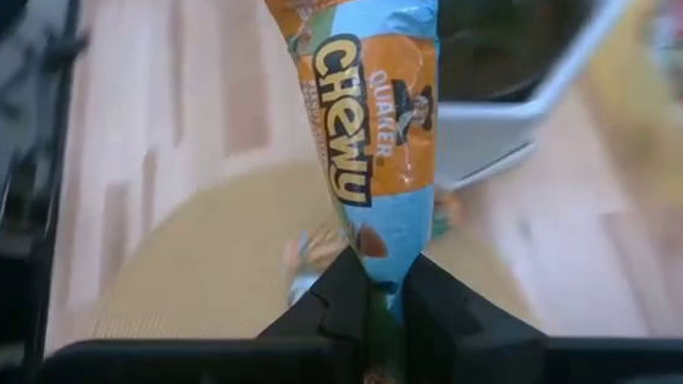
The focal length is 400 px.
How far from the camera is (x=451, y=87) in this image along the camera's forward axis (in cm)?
20.7

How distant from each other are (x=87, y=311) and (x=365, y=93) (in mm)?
374

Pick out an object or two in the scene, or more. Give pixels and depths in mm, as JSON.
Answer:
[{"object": "white pot", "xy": [520, 113], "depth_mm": 177}, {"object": "granola bar", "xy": [360, 103], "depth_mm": 74}]

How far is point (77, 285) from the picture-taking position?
35.5 cm

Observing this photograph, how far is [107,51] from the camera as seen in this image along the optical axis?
443 mm

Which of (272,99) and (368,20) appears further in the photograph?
(272,99)

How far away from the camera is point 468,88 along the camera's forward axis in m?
0.204

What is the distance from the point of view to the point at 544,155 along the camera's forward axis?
0.995 feet

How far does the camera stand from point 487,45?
0.203m

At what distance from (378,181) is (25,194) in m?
0.408

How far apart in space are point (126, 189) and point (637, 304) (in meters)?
0.426

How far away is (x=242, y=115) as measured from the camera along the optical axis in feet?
1.229

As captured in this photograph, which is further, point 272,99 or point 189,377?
point 272,99

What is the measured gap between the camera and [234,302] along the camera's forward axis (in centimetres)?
31.4

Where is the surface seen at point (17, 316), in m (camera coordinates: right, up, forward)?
(-0.293, -0.113, 0.352)

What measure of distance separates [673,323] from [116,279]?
423 millimetres

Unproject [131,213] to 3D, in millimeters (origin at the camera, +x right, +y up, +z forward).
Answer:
(-198, -21, 367)

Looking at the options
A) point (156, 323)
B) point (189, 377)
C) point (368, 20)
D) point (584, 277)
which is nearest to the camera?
point (189, 377)
